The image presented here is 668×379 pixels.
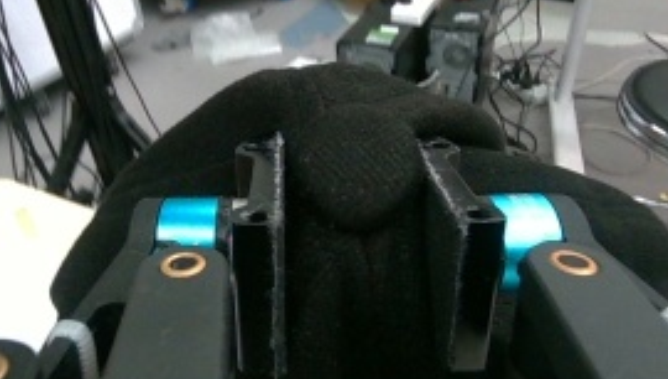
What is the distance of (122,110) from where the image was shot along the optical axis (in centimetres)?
128.7

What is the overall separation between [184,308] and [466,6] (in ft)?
5.541

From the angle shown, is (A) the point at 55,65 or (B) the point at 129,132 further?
(A) the point at 55,65

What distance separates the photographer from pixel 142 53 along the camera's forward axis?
228.7 cm

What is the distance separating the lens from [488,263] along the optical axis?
0.080 meters

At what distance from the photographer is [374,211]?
96 mm

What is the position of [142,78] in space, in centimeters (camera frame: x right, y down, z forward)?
(-77.9, -45.1, 209.7)

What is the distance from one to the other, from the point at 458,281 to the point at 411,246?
1.7 cm

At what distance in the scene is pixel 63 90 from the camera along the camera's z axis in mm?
1908

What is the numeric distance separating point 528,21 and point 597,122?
30.73 inches

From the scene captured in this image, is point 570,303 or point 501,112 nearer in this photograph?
point 570,303

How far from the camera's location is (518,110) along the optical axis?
1.762 m

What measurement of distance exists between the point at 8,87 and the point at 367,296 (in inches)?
44.54

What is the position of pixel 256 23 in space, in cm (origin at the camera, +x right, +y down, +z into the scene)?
(-36.8, -78.1, 246.2)

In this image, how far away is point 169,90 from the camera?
2.016 meters

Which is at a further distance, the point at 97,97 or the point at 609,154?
the point at 609,154

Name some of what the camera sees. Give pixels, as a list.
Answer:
- hat [357, 159]

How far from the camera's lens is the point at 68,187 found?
1.252m
